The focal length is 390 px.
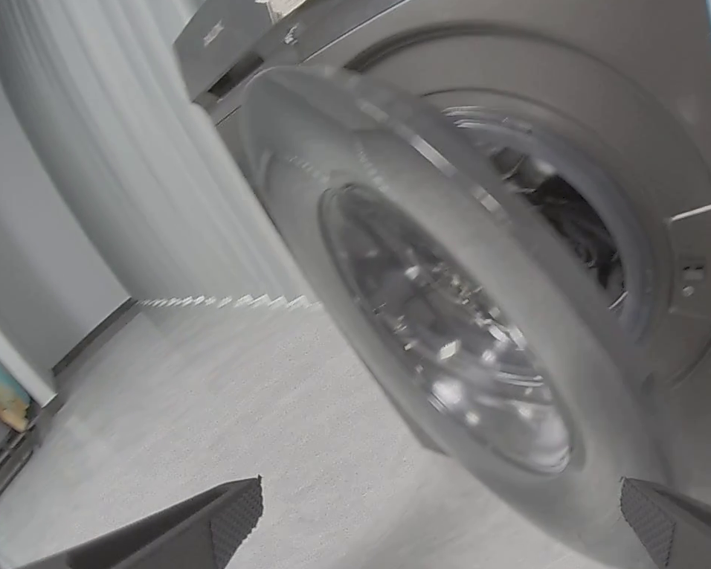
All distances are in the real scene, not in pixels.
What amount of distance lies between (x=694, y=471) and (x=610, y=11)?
1.671 feet

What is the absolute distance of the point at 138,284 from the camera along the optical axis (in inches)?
125.09

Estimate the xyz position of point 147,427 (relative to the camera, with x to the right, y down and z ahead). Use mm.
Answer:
(-894, 588, 1521)

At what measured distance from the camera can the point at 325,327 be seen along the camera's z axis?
57.38 inches

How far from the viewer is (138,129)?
1639mm

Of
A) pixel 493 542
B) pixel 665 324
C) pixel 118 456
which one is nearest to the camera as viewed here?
pixel 665 324

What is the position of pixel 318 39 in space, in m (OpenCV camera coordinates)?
(-0.038, -0.205, 0.297)

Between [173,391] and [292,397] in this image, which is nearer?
[292,397]

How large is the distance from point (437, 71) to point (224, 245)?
171.3cm

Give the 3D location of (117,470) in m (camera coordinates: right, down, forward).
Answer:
(-0.964, 0.714, 1.355)

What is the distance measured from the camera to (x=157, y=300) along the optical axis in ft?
10.441

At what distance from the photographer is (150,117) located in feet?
4.986

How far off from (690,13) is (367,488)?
88.5 centimetres

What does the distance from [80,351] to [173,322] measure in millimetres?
1675

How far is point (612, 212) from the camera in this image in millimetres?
242

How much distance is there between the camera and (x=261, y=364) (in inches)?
58.10

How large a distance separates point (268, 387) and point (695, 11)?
54.03 inches

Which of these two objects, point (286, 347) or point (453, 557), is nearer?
point (453, 557)

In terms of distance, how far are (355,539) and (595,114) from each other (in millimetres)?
793

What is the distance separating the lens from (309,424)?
1045 mm

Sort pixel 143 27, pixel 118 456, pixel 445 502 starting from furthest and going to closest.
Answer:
pixel 118 456, pixel 143 27, pixel 445 502

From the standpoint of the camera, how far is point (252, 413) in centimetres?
123.0

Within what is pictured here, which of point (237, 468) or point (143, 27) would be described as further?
point (143, 27)
